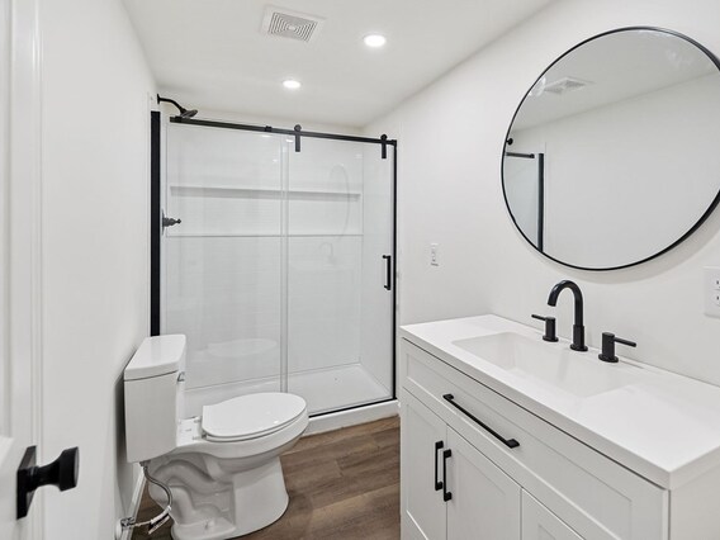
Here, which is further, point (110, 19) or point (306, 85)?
point (306, 85)

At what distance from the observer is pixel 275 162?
112 inches

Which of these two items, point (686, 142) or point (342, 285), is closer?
point (686, 142)

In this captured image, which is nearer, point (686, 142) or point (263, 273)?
point (686, 142)

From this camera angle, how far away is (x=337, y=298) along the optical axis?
3194 millimetres

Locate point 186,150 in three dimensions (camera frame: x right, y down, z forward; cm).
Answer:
(-117, -81, 270)

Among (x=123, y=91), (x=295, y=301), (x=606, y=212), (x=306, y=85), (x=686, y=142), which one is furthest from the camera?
(x=295, y=301)

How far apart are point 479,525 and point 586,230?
3.56 ft

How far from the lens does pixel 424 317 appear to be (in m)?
2.57

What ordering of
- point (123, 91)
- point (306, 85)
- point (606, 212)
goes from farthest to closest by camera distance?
point (306, 85)
point (123, 91)
point (606, 212)

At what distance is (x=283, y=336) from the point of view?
2.97 metres

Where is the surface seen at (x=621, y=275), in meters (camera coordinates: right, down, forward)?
(0.91, 0.02, 1.33)

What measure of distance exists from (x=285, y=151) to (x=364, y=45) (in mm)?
1050

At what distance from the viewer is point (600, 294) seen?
1402mm

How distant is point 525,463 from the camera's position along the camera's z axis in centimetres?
101

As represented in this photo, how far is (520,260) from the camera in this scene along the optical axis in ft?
5.74

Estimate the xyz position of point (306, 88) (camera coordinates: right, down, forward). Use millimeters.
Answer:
(-349, -1192, 2583)

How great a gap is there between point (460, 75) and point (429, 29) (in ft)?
1.32

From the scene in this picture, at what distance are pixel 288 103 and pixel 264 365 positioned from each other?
1.95 metres

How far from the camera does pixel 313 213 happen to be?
304 cm

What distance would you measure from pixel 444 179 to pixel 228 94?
162 cm

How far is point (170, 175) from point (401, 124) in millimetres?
1638

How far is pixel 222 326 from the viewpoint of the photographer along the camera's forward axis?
2.94 metres
